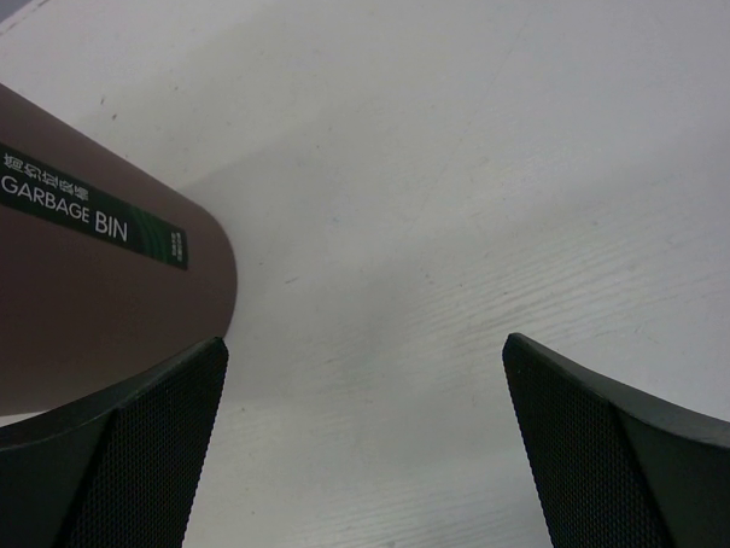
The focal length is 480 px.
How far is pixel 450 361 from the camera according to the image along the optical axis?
0.923 ft

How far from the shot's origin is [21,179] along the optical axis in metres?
0.194

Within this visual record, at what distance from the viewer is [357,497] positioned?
0.933 ft

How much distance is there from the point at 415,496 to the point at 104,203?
0.761 ft

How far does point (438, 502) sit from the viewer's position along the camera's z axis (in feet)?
0.877

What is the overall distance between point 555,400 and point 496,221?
19.5 cm

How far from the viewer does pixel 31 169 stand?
0.658ft

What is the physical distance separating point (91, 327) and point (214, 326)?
99 millimetres

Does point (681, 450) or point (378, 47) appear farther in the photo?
point (378, 47)

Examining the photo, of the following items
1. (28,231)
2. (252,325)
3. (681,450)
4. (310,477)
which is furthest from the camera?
(252,325)

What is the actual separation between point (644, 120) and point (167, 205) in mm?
288

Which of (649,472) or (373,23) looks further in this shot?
(373,23)

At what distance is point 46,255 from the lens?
0.201 m

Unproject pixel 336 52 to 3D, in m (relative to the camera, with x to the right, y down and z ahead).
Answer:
(-0.022, -0.166, 0.358)

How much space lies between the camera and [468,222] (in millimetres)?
294

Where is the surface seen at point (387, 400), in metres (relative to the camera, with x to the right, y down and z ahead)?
(0.014, 0.077, 0.290)

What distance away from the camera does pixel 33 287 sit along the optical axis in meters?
0.196

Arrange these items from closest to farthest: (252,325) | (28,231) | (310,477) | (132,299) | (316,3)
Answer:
(28,231) < (132,299) < (310,477) < (252,325) < (316,3)

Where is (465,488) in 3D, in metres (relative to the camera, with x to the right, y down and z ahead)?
(0.056, 0.121, 0.264)

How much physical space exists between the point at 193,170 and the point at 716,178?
13.95 inches

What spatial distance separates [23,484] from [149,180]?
26.1 centimetres

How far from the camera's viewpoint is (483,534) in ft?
0.839

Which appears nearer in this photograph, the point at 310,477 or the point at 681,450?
the point at 681,450
